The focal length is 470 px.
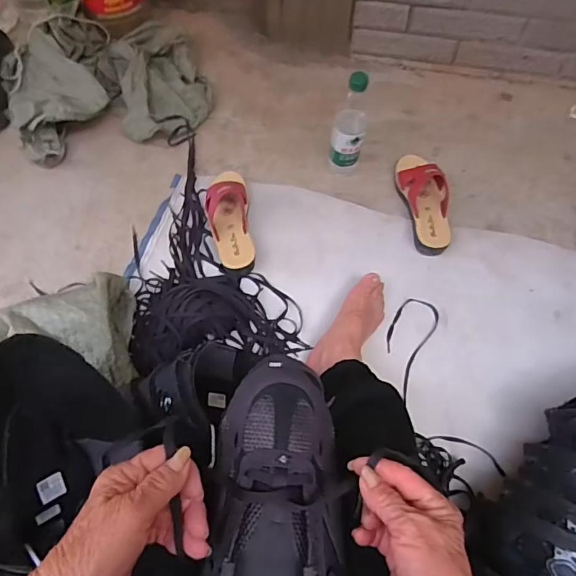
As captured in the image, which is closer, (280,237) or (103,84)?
(280,237)

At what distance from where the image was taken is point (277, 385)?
395 mm

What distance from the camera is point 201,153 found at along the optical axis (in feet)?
3.274

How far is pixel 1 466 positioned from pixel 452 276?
0.749 metres

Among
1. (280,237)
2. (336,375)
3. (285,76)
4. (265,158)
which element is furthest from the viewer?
(285,76)

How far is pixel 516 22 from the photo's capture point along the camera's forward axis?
41.51 inches

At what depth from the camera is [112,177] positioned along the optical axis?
38.43 inches

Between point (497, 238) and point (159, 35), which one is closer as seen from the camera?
point (497, 238)

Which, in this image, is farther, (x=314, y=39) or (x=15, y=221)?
(x=314, y=39)

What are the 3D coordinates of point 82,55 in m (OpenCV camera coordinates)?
(-0.472, -0.534, 1.067)

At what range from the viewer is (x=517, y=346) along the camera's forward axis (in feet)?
2.756

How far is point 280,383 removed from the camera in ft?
1.302

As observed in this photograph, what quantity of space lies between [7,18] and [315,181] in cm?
90.5

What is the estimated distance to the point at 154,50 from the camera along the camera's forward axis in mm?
1103

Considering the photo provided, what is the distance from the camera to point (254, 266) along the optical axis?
874 millimetres

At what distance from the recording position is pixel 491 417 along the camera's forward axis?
0.773m

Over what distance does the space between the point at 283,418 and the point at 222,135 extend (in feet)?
2.600

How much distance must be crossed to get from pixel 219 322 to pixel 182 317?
6.2cm

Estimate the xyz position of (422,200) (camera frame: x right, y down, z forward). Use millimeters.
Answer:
(265, -173, 917)

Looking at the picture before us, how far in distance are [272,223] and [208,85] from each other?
41.6cm

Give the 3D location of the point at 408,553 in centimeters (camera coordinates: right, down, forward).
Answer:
(8.0, 17.5, 30.7)

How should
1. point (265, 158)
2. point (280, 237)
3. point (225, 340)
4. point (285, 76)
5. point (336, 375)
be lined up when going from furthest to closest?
point (285, 76), point (265, 158), point (280, 237), point (225, 340), point (336, 375)

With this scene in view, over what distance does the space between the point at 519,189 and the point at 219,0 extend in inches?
35.65
